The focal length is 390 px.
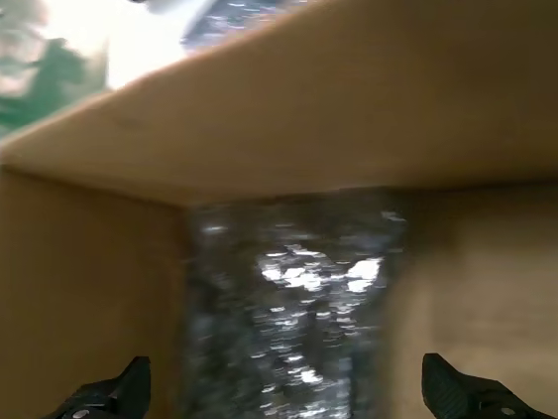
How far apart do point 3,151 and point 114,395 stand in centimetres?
13.9

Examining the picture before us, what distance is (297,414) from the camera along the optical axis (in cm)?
23.2

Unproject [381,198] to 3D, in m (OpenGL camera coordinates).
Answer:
(0.057, 0.006, -0.219)

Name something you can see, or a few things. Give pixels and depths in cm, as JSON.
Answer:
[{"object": "box wall", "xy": [305, 115], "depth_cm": 12.7}]

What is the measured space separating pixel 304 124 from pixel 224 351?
0.192 m

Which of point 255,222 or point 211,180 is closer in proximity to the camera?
point 211,180

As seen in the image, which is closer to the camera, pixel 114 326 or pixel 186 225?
pixel 114 326

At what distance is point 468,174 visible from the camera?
177 millimetres

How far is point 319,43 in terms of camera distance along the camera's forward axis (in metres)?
0.089

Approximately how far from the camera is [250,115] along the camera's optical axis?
0.430 feet

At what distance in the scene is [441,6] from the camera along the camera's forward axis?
6.9 centimetres

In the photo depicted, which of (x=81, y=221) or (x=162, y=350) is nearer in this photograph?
(x=81, y=221)

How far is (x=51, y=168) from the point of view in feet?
0.685

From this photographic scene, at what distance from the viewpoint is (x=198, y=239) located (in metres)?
0.300

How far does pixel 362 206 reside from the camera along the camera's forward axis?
22.4cm

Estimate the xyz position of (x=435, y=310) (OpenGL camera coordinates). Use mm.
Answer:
(81, -52, -202)

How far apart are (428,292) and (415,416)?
63 millimetres

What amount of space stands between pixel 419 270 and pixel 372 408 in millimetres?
79
